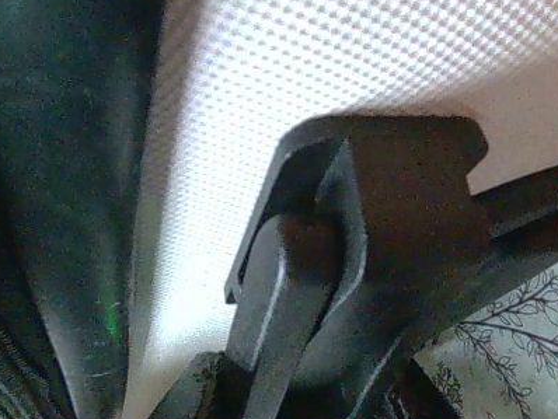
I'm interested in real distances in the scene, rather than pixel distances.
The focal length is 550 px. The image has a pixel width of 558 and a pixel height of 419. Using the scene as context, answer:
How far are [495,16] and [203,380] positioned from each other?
0.214ft

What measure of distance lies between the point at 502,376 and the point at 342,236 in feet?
0.31

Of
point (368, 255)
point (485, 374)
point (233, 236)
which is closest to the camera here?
point (368, 255)

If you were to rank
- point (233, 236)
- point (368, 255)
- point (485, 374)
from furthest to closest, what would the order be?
point (485, 374), point (233, 236), point (368, 255)

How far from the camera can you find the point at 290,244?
6.0cm

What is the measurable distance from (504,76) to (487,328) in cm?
9.0

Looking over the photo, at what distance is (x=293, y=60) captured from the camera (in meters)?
0.06

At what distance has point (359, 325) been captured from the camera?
0.07m

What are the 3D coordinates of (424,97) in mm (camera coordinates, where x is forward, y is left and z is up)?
(62, -17, 13)

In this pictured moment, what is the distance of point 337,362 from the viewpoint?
0.246 ft

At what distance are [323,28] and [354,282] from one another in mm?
26

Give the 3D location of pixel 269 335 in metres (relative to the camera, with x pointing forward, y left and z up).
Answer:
(0.068, 0.001, -0.016)

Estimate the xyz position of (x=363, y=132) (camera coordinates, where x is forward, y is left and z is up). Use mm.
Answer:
(60, -9, 9)

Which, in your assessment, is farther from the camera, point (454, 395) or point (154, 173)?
point (454, 395)

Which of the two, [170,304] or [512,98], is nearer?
[512,98]

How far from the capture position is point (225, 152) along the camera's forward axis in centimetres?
6.3

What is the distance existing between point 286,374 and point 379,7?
0.05m

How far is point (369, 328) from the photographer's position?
67 mm

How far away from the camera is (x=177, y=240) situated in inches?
3.00

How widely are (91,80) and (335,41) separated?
24 millimetres

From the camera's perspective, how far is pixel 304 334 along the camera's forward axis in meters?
0.07

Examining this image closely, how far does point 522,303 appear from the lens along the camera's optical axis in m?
0.12

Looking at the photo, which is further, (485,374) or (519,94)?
(485,374)
